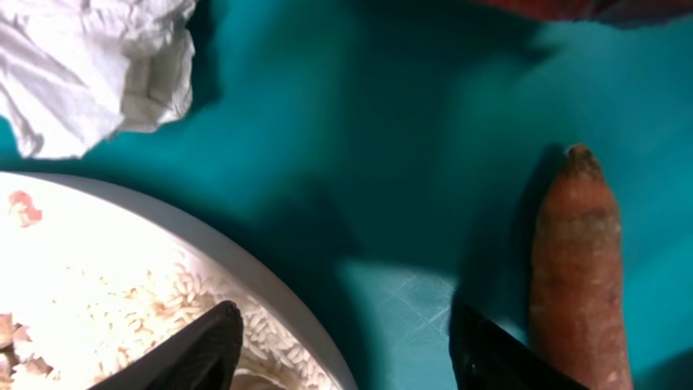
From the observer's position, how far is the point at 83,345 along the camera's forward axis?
0.107 meters

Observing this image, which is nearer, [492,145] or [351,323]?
[492,145]

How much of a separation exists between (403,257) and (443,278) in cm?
1.2

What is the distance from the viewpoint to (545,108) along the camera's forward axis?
74 millimetres

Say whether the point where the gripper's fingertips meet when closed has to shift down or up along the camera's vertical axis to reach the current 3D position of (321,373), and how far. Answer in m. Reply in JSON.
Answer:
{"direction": "down", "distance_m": 0.020}

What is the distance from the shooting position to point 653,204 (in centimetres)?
7.6

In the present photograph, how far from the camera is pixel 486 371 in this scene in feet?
0.243

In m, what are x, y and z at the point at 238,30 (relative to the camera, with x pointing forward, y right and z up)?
(0.080, -0.025, 0.038)

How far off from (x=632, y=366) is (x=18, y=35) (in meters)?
0.149

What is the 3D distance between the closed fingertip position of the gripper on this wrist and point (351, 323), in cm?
1.0

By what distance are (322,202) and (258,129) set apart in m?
0.024

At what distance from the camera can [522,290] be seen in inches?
3.52

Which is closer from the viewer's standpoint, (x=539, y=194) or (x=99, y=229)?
(x=539, y=194)

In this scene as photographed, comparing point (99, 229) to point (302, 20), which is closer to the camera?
point (302, 20)

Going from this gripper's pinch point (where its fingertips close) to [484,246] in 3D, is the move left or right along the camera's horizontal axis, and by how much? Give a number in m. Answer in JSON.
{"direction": "right", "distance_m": 0.035}

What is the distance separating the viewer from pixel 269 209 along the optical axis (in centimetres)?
9.5

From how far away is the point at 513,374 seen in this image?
62mm

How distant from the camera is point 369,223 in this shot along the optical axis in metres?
0.091

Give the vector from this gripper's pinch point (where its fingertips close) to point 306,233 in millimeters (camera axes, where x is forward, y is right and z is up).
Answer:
(0, -10, 24)

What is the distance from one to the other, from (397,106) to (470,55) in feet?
0.059

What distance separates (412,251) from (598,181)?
4.3 cm

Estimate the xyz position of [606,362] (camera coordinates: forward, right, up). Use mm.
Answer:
(72, 54, -34)

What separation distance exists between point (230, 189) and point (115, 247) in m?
0.041

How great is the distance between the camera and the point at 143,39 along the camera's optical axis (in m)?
0.061

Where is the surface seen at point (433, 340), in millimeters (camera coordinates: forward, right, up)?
(100, 25, -41)
